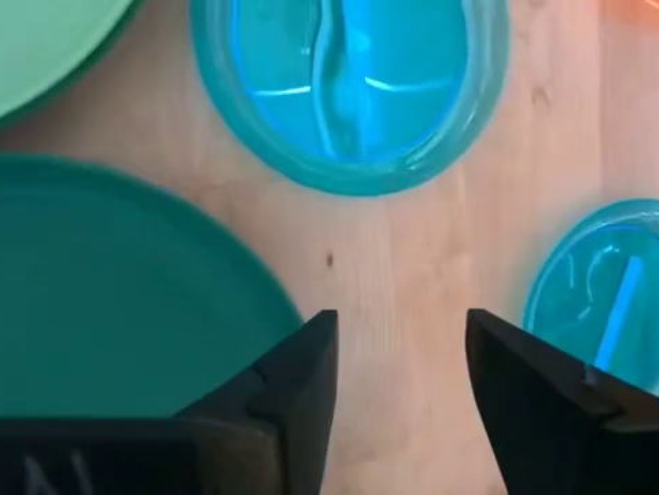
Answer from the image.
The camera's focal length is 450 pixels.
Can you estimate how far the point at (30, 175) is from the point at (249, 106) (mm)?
The distance from the point at (249, 106) to the point at (30, 175) is 99 mm.
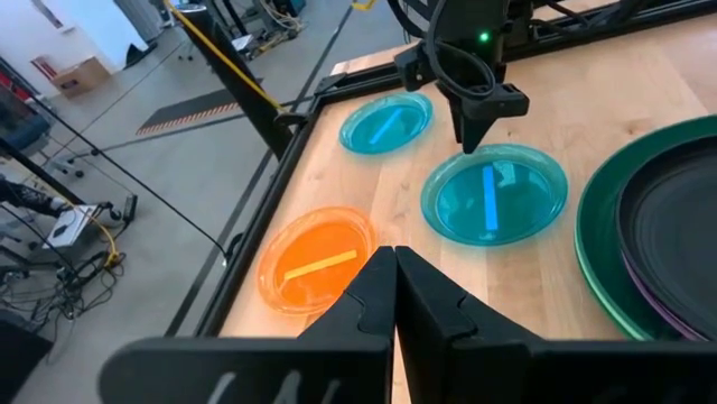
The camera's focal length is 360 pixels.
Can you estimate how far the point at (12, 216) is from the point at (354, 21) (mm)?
The distance from the point at (354, 21) to the point at (12, 216) is 3456 mm.
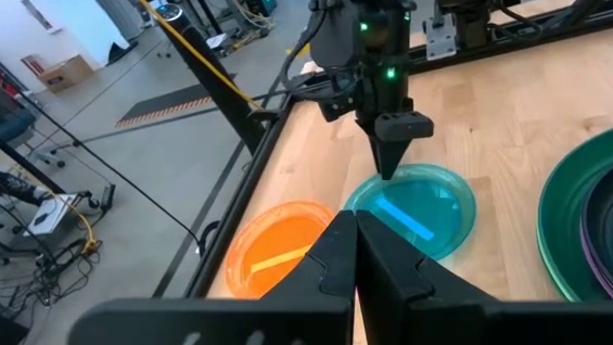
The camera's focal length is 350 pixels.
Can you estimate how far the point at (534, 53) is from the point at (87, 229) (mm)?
The distance from the point at (87, 229) to the point at (534, 53) is 2886 mm.
